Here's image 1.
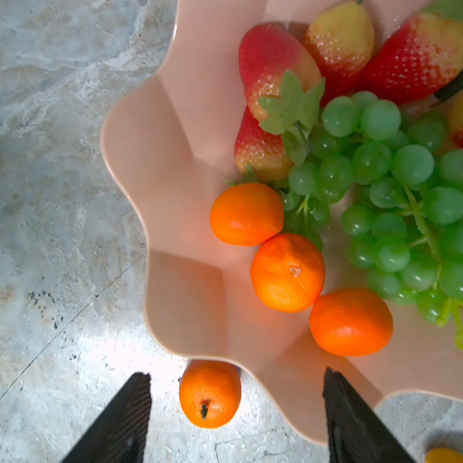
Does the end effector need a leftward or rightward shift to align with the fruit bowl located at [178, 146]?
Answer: Left.
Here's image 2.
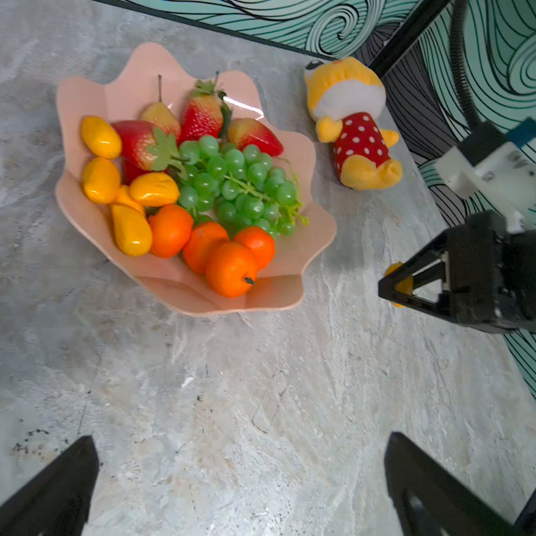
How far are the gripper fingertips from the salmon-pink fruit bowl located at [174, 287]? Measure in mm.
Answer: Looks like 151 millimeters.
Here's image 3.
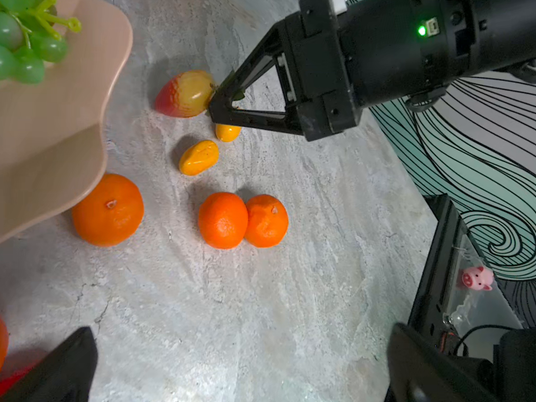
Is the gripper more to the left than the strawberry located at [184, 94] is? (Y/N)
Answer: N
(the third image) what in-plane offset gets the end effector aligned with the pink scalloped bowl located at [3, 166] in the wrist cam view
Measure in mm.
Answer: The offset is 128 millimeters left and 12 millimeters up.
